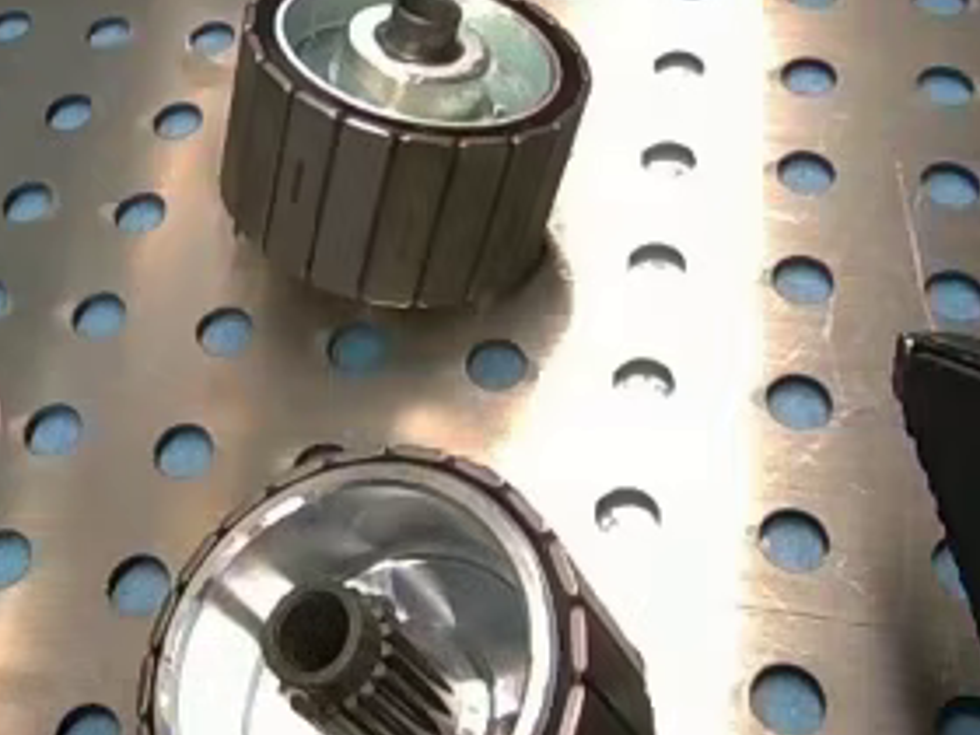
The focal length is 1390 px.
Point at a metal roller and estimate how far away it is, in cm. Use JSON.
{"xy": [404, 99], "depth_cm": 14.1}
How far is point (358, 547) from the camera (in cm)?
11.0
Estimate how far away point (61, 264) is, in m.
0.172
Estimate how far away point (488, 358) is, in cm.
15.5
